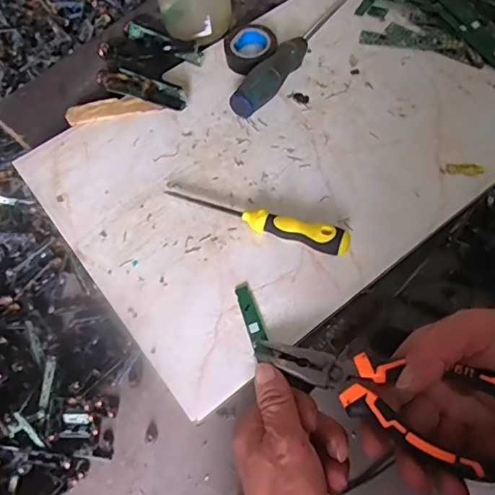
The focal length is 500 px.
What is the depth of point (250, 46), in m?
0.488
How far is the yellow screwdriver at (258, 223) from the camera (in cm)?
40.6
